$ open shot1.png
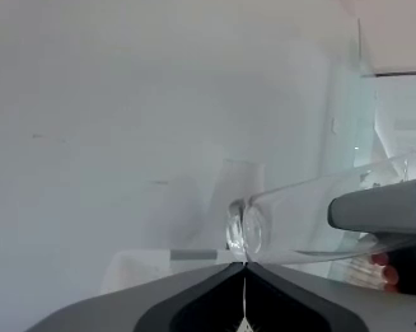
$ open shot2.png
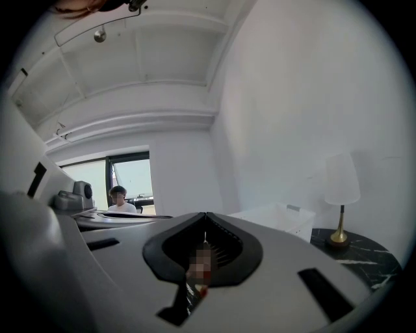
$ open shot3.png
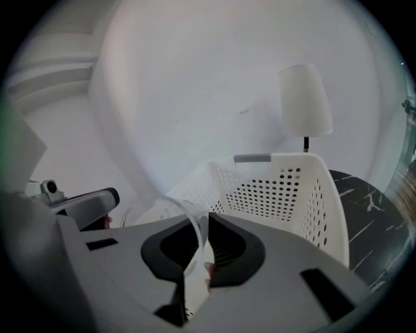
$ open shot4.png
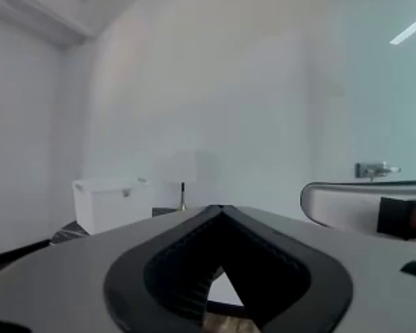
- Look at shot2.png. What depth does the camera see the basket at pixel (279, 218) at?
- ~39.9 centimetres
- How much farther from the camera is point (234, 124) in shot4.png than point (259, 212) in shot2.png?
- 69.5 centimetres
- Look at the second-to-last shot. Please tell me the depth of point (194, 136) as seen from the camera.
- ~43.3 centimetres
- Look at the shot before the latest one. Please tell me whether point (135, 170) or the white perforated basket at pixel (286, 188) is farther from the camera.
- point (135, 170)
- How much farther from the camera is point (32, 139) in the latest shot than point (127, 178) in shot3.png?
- 59.9 centimetres
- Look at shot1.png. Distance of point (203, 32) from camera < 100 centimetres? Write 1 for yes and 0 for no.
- 1
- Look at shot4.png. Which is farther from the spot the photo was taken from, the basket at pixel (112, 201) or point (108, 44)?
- point (108, 44)
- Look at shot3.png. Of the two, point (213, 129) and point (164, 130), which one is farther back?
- point (164, 130)
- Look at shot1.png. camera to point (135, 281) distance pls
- ~27.5 centimetres
